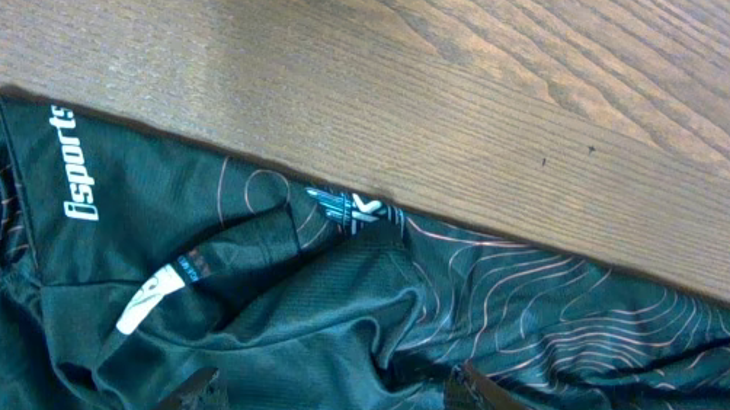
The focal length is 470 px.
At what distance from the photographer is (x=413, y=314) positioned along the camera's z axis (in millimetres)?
271

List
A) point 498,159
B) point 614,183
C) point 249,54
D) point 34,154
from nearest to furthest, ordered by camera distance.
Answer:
point 34,154
point 249,54
point 498,159
point 614,183

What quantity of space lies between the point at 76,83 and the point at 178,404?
207 millimetres

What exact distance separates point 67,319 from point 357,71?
0.20 m

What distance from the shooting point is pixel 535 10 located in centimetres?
29.8

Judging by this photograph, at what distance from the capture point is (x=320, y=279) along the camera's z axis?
244mm

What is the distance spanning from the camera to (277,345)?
25.3cm

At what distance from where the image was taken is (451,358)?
304 mm

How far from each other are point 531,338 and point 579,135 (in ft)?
0.45

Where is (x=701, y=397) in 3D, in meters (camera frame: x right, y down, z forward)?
(0.265, 0.152, 0.379)

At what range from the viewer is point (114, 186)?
0.740 ft

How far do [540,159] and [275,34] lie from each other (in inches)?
7.20

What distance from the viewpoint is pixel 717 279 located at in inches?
15.12

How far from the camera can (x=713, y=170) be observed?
36.6 cm

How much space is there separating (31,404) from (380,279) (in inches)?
7.30

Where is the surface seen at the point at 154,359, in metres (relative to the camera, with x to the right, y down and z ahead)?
(-0.109, 0.080, 0.234)

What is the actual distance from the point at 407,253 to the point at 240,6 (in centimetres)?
15.7

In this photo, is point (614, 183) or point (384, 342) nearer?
point (384, 342)

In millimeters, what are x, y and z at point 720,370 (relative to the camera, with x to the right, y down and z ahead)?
(282, 132, 384)

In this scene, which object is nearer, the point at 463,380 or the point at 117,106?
the point at 463,380

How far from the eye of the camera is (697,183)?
1.189 feet

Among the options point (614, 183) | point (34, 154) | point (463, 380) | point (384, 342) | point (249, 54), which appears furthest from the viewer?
point (614, 183)

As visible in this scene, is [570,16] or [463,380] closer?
[463,380]
